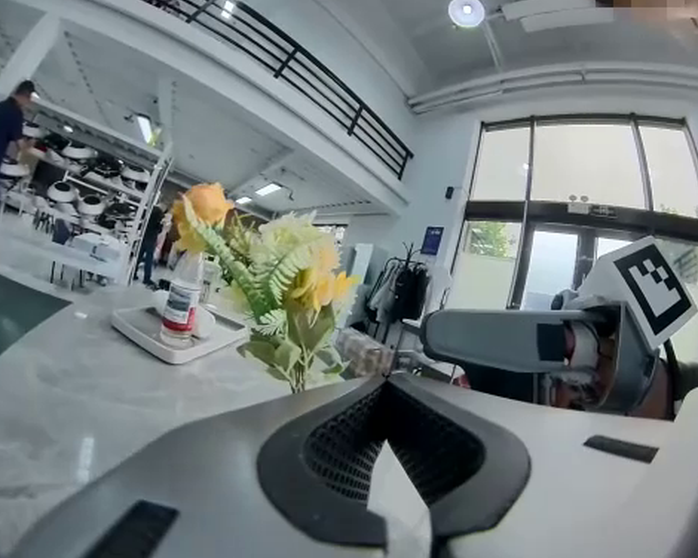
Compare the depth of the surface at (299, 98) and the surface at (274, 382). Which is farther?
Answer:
the surface at (299, 98)
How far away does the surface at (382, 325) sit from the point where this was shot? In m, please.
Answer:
around 3.10 m
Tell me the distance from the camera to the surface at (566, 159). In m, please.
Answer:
around 2.06 m
